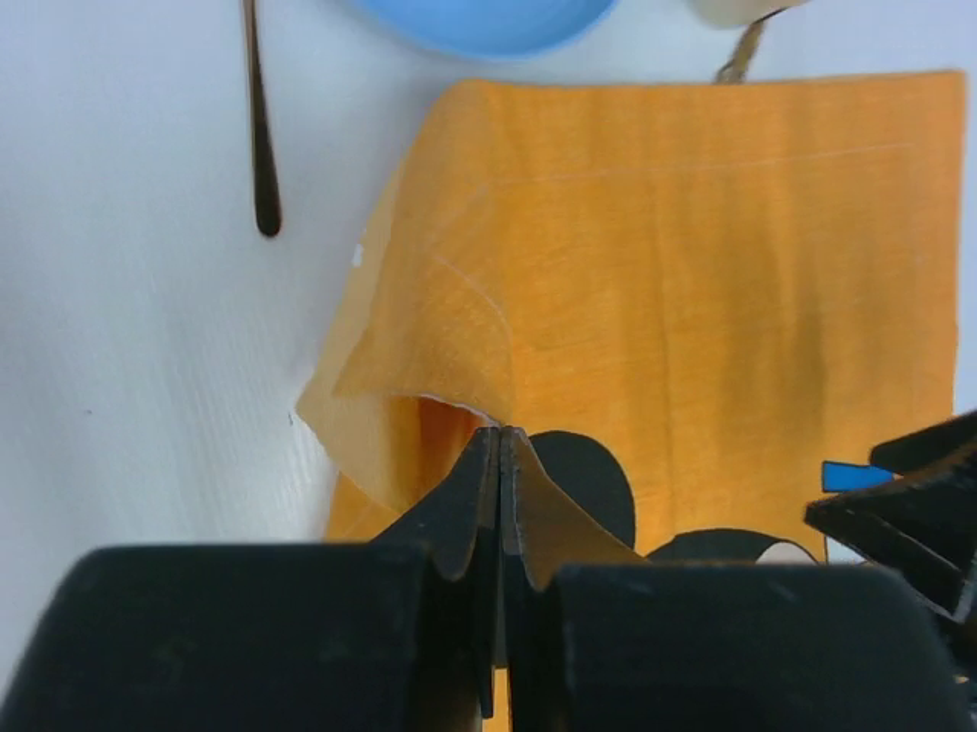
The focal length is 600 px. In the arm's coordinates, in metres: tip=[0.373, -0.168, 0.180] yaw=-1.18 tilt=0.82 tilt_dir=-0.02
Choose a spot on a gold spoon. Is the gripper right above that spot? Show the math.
Gold spoon: at (263, 156)
Going straight down, the gripper lands at: (374, 364)
Offset right in the image ≈ -0.049 m
Offset up in the image ≈ 0.100 m
Image right, in the arm's axes = (cos(yaw), sin(yaw)) = (cos(-1.18), sin(-1.18)) = (0.381, -0.925)
Image up, in the arm's axes = (-sin(yaw), cos(yaw)) = (0.925, 0.381)
Move = offset right × image right + offset up × image up = -0.049 × (0.381, -0.925) + 0.100 × (0.925, 0.381) = (0.074, 0.083) m
Goal = tip + move = (0.373, -0.168) + (0.074, 0.083) = (0.447, -0.085) m
Length of the move = √(0.074² + 0.083²) = 0.111 m
Lined up (within 0.02 m)? 0.111 ≥ 0.02, so no
